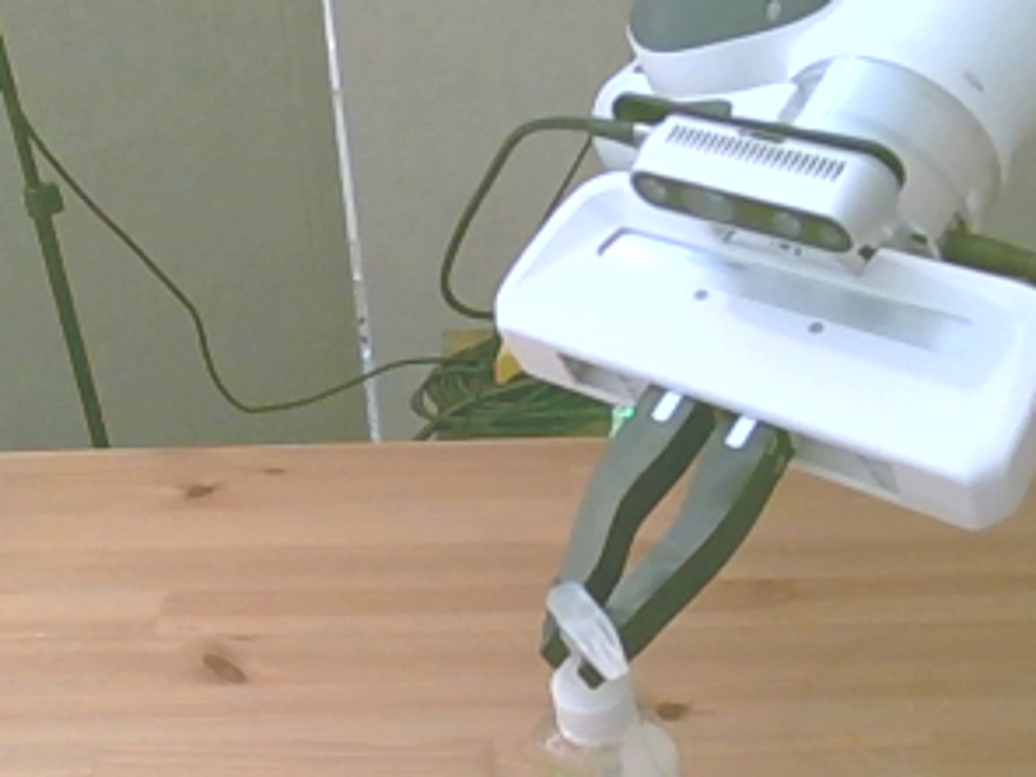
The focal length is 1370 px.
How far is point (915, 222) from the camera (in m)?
0.452
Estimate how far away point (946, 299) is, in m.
0.438
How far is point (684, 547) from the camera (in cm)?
45.1
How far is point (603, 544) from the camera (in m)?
0.450
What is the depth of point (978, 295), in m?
0.434
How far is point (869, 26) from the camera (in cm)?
47.8
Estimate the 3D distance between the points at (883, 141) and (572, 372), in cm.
13.6
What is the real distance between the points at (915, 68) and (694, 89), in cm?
10.3
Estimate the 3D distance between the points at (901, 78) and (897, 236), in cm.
5.3
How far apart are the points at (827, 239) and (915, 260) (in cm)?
2.9
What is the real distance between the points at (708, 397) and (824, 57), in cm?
12.8
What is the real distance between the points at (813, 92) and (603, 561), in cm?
17.7
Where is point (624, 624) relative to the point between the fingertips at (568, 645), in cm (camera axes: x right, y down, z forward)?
1.8, -0.7, 0.1
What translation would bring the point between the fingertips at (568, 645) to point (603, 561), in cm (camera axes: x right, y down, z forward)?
1.2, -2.8, 0.1
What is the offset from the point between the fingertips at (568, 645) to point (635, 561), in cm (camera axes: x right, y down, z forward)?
2.1, -2.8, -0.7
